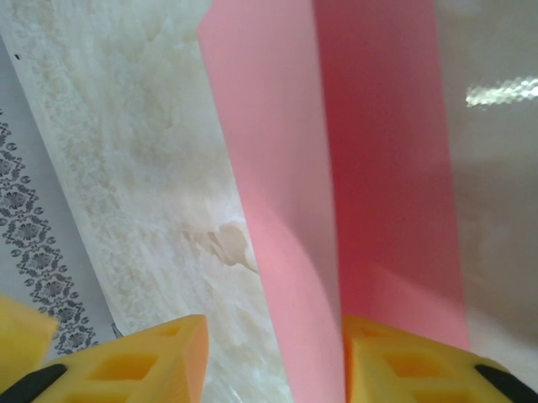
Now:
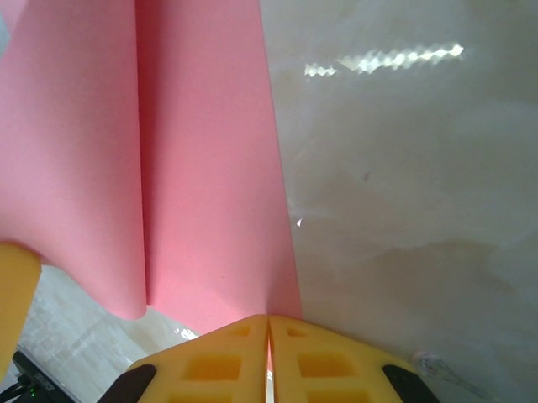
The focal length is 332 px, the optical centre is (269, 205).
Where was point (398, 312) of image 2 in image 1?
out of view
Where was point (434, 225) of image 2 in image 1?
out of view
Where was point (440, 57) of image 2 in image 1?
out of view
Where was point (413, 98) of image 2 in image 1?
out of view
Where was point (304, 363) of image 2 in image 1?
on the gripper
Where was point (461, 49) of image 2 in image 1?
out of view
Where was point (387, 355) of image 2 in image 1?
on the gripper
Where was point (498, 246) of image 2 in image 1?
out of view
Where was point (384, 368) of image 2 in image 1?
on the gripper
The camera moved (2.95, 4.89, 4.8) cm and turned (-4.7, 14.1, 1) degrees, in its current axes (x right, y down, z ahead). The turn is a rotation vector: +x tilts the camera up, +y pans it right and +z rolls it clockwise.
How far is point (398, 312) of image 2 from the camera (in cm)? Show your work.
Match in image 1: out of view, so can't triangulate
Depth by eye ≈ 6.5 cm
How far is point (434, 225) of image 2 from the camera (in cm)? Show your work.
Match in image 1: out of view, so can't triangulate
Depth by eye ≈ 5.4 cm
